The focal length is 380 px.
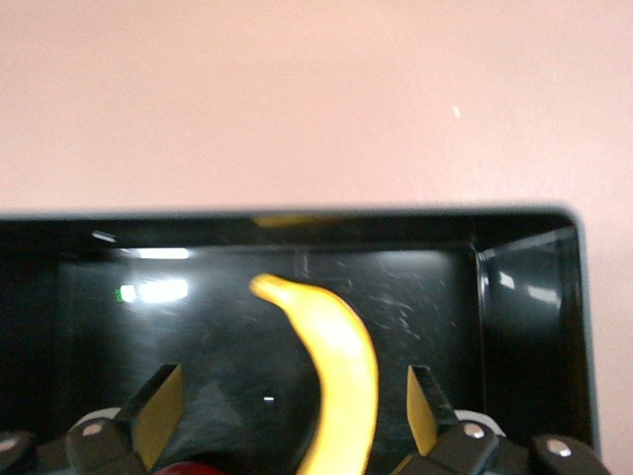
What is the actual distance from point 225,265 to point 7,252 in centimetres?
12.9

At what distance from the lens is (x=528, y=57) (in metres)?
0.286

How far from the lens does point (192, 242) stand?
0.259 meters

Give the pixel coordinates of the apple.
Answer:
(198, 468)

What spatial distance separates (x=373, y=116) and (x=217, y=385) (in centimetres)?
22.2

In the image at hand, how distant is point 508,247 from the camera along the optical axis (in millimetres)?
235

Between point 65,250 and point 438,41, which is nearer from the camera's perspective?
point 65,250

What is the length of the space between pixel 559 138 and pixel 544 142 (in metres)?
0.012

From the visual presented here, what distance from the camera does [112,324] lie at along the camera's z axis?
268 millimetres

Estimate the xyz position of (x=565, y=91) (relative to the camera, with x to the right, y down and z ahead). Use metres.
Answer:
(0.184, -0.112, 0.284)

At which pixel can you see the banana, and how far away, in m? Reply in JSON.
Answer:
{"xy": [341, 361], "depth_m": 0.232}

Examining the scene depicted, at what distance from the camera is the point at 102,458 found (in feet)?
0.291

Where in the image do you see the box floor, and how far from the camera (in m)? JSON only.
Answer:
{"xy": [435, 327], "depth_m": 0.268}

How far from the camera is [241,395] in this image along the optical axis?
263 mm

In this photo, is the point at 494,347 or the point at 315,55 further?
the point at 315,55

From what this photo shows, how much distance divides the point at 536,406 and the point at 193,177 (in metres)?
0.261

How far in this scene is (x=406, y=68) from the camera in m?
0.285

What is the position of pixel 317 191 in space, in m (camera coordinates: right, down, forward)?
(-0.001, -0.036, 0.277)

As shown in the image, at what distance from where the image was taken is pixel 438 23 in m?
0.289

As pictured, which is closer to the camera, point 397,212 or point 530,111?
point 397,212
